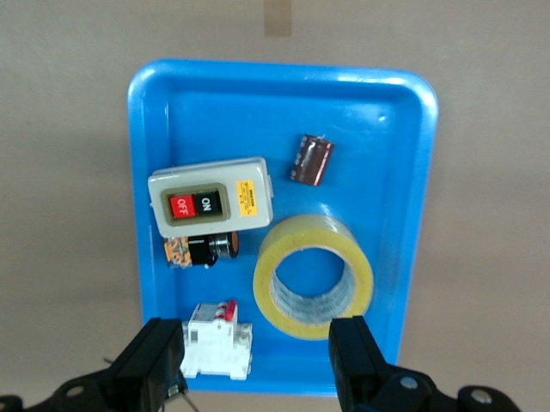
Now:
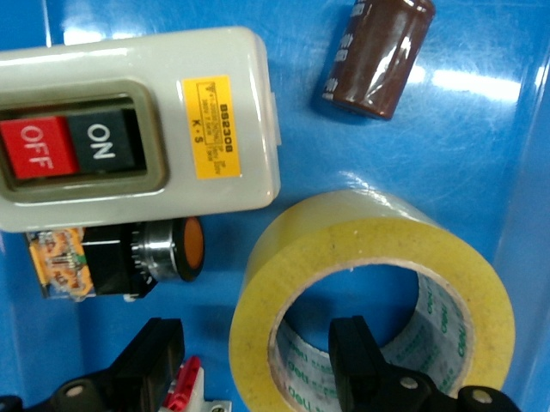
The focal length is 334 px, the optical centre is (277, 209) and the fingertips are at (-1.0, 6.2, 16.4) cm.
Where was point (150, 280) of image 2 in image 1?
[213, 259]
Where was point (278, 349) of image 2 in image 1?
[274, 286]
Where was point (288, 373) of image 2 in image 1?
[279, 299]
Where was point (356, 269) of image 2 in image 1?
[304, 250]
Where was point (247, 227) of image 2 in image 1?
[258, 233]
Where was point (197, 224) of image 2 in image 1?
[236, 234]
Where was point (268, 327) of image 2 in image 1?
[269, 275]
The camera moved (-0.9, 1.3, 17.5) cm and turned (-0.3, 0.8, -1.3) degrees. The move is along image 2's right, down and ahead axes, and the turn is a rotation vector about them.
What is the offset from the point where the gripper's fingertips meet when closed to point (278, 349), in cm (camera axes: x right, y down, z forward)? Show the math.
Same point in image 1: (274, 286)
Lens distortion: small
With the camera's turn undone = (274, 286) rotated by (0.3, -0.8, 1.3) degrees = (268, 284)
Disparity in y = 284 - 349 = -65 px
Pixels from centre = 284 - 209 = 75 px
Depth = (focal length * move down - pixels from centre * move ahead) / disparity = (334 * 1.3 - 75 * 17.5) / (-65) = (434.2 - 1312.5) / (-65) = -878.3 / (-65) = 13.5 cm
Right of the camera = (x - centre x) * depth / focal length = (278 - 277) * 13.5 / 334 = 0.0 cm
Down from the camera = (y - centre y) * depth / focal length = (349 - 209) * 13.5 / 334 = 5.7 cm
Offset = (right, down, depth) - fingertips = (0.0, 5.7, 13.5) - (-1.0, 6.2, 16.4) = (1.0, -0.5, -2.9) cm
Between the fingers? maybe
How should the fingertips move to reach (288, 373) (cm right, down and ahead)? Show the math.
Same point in image 1: (279, 299)
Lens distortion: small
With the camera's turn undone = (279, 299) rotated by (0.3, -0.8, 1.3) degrees = (272, 297)
Disparity in y = 297 - 373 = -76 px
Pixels from centre = 297 - 209 = 88 px
Depth = (focal length * move down - pixels from centre * move ahead) / disparity = (334 * 1.3 - 88 * 17.5) / (-76) = (434.2 - 1540) / (-76) = -1105.8 / (-76) = 14.5 cm
Right of the camera = (x - centre x) * depth / focal length = (288 - 277) * 14.5 / 334 = 0.5 cm
Down from the camera = (y - centre y) * depth / focal length = (373 - 209) * 14.5 / 334 = 7.1 cm
Offset = (right, down, depth) - fingertips = (0.5, 7.1, 14.5) - (-1.0, 6.2, 16.4) = (1.5, 0.9, -1.9) cm
Between the fingers? yes
